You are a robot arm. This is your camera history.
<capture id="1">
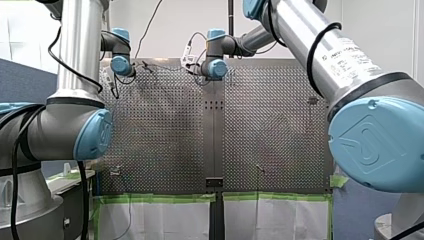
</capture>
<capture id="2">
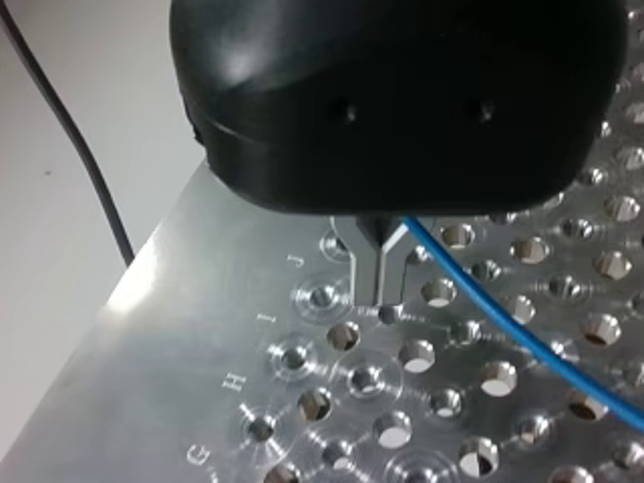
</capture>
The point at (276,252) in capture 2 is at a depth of 7.2 inches.
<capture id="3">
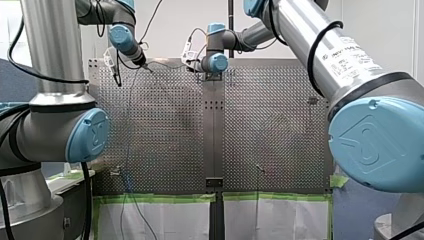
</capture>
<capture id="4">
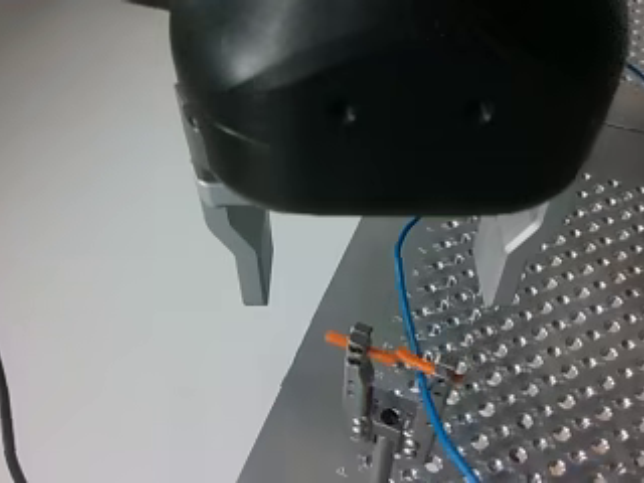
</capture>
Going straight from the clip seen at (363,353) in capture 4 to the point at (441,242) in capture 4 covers 9.9 inches.
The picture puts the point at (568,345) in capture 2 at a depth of 5.9 inches.
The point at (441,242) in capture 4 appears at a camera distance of 16.4 inches.
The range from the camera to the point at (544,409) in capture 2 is 5.5 inches.
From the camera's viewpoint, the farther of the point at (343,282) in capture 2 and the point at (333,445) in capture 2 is the point at (343,282) in capture 2.
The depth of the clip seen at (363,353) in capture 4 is 6.9 inches.
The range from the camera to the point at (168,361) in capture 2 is 6.6 inches.
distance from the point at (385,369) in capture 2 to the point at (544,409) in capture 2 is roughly 1.5 inches
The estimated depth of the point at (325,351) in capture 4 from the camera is 14.2 inches.
